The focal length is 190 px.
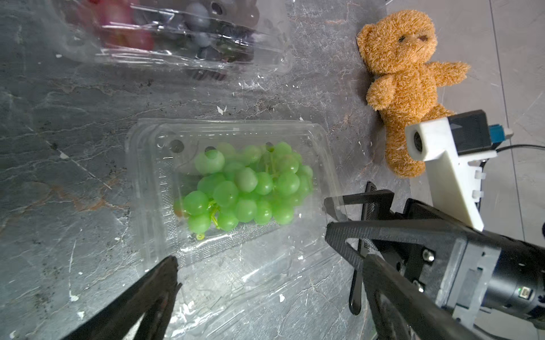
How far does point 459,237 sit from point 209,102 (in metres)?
0.230

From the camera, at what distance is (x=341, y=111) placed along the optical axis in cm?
34.5

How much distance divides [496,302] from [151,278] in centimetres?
21.8

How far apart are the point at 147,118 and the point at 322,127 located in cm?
23.9

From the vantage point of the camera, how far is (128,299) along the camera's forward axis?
0.215ft

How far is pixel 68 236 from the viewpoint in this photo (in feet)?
0.439

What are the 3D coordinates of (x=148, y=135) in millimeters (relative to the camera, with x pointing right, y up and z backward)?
(-108, 22, -167)

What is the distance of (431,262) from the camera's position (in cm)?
13.1

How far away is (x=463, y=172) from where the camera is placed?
5.93 inches

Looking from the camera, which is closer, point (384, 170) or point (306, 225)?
point (306, 225)

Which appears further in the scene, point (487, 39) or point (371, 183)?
point (487, 39)

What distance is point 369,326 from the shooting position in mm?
340

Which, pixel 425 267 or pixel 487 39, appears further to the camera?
pixel 487 39

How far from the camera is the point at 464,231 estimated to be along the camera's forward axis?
127 mm

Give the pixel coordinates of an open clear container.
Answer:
(141, 188)

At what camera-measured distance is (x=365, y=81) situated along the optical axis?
40.6cm

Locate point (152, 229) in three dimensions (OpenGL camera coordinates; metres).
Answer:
(-0.102, -0.053, -0.163)

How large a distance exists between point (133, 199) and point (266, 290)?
16.9 centimetres
